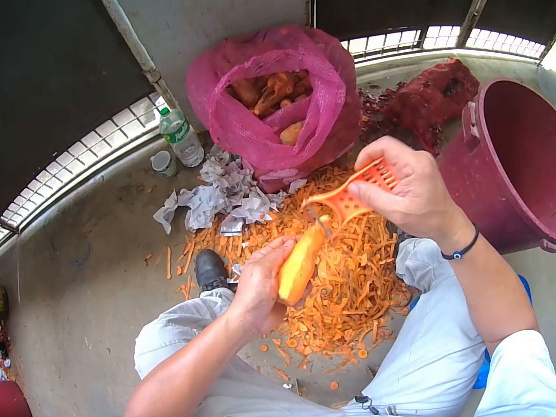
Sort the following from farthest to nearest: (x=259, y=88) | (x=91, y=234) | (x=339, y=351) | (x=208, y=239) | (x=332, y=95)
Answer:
(x=91, y=234) → (x=208, y=239) → (x=339, y=351) → (x=259, y=88) → (x=332, y=95)

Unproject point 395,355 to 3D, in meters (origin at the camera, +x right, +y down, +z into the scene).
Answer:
(0.201, 0.264, 0.383)

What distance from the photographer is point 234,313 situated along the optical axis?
291 mm

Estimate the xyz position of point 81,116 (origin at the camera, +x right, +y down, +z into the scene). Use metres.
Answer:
(-0.957, -0.433, 0.942)

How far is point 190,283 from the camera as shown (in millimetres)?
896

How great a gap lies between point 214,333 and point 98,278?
1.022 meters

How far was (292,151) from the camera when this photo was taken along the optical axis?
0.650 meters

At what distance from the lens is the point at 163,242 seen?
95.4 cm

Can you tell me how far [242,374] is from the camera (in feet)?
1.303

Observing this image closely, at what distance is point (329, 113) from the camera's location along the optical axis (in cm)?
57.7

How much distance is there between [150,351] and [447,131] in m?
1.234

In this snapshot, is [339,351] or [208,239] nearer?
[339,351]

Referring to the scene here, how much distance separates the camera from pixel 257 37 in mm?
654

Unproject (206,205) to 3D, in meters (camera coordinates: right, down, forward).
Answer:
(-0.253, -0.013, 0.904)

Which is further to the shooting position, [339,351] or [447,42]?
[447,42]

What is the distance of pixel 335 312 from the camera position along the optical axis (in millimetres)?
733

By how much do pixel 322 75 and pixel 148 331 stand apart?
0.613 metres

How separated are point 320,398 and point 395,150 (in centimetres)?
84.1

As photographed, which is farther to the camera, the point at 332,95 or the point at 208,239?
the point at 208,239

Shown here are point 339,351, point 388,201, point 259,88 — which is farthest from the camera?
point 339,351

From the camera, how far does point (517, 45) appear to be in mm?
981

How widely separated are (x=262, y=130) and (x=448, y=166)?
0.472 meters

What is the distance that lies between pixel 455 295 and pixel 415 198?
212 mm
